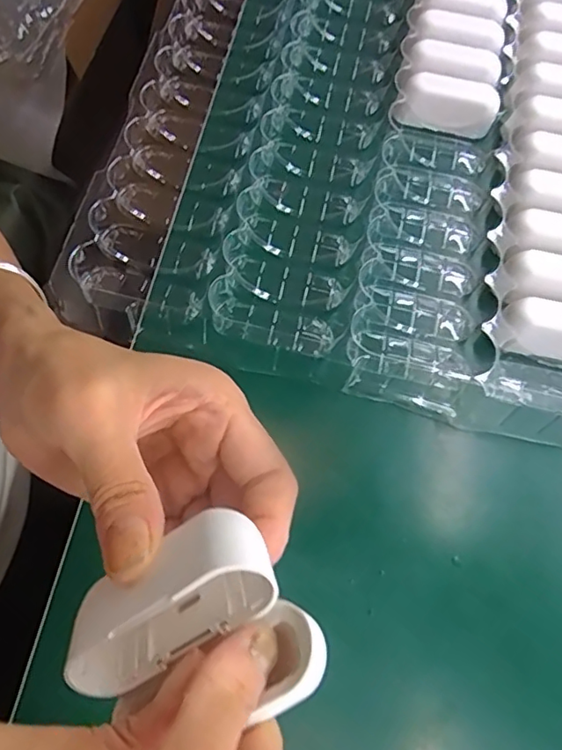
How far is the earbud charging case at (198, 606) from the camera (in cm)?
15.0
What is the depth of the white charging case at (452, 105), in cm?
37.0
